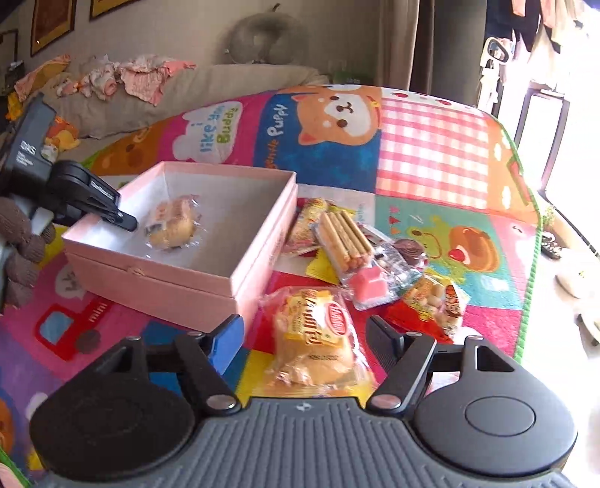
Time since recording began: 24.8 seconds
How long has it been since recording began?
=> It has been 24.8 seconds since recording began.
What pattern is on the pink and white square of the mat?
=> It has a checked gingham pattern.
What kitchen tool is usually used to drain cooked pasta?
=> A colander
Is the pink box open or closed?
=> Open at the top
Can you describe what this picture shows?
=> Robot grippers are positioned around a pink box and several packaged snacks on a brightly coloured cartoon mat, with a sofa and clothes in the background.
Less than 530 mm from the camera: is that where the sofa near [225, 82] is?
=> no
